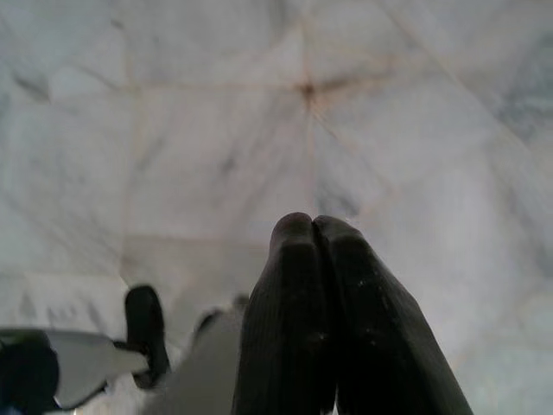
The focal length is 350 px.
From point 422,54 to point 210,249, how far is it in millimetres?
561

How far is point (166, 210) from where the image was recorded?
2.327 feet

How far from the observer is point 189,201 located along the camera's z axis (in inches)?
27.71

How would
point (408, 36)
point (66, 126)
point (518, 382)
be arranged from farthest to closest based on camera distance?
point (66, 126) → point (408, 36) → point (518, 382)

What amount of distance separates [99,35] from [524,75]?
3.035 ft

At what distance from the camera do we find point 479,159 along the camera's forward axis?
2.086 ft

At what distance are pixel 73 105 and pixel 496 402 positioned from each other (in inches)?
41.43

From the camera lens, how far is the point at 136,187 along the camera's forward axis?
2.384ft

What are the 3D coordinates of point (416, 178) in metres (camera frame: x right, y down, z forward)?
(0.257, -0.051, 0.646)

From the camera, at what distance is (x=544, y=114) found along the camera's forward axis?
62.9cm

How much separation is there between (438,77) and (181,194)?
21.71 inches

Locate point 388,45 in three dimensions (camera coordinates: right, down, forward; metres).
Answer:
(0.216, -0.315, 0.678)

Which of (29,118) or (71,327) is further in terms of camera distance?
(29,118)

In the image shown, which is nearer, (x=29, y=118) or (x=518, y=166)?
(x=518, y=166)

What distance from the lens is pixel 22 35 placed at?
34.08 inches

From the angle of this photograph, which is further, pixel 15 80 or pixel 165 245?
pixel 15 80

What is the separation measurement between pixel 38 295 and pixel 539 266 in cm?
97.5

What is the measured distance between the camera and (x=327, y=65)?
0.691 metres

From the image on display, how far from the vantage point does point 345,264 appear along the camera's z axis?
0.217 feet

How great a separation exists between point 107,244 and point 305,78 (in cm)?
53.0

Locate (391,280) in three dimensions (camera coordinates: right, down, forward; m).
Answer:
(0.022, 0.014, 0.068)

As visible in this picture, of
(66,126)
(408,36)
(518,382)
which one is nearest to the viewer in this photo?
(518,382)

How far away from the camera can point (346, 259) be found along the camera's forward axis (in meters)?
0.067
